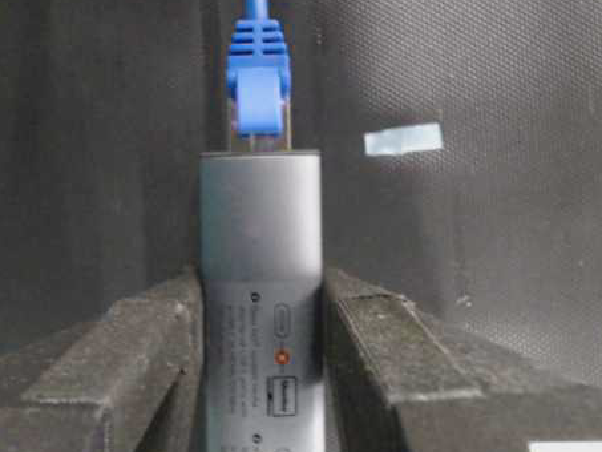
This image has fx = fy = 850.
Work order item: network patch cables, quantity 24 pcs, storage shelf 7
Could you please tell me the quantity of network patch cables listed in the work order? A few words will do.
24 pcs

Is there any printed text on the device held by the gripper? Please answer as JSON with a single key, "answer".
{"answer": "yes"}

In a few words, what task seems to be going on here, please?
Plugging in or unplugging a network cable

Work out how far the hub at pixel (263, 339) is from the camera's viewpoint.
~5.9 inches.

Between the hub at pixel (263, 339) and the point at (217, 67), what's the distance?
~2.7 inches.

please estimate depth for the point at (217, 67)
~7.4 inches.

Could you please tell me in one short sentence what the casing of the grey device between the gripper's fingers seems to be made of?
It seems to be made of metal, or plastic with a metallic finish.

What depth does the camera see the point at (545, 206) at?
~7.3 inches.

